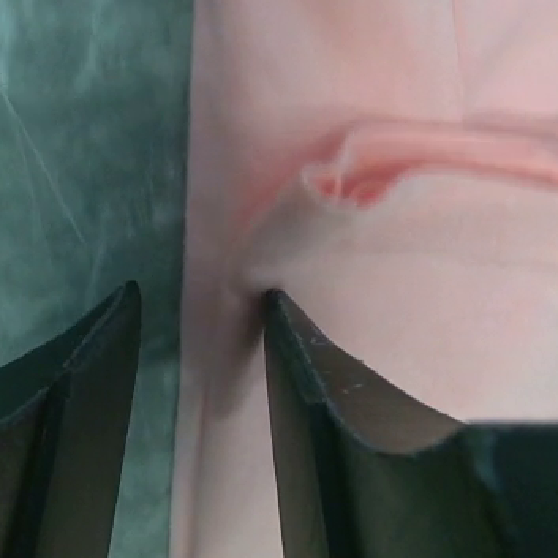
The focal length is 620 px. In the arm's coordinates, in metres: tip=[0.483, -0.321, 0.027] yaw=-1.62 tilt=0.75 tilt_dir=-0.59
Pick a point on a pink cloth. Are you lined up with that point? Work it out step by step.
Pink cloth: pixel (465, 65)
Where the gripper would land if lowered straight down: (188, 291)
Offset right in the picture: about 0.073 m
Offset up in the picture: about 0.057 m
Picture right, in the arm's axes = (cos(yaw), sin(yaw)) = (cos(-1.62), sin(-1.62)) = (-0.049, -0.999)
Picture up, in the arm's axes = (-sin(yaw), cos(yaw)) = (0.999, -0.049)
Move = offset right * picture right + offset up * picture up = 0.073 * (-0.049, -0.999) + 0.057 * (0.999, -0.049) = (0.053, -0.076) m
Goal = tip + move = (0.483, -0.321) + (0.053, -0.076) = (0.536, -0.397) m
Length of the move = sqrt(0.053^2 + (-0.076)^2) = 0.093 m
Lined up (within 0.02 m)? 0.093 >= 0.02, so no
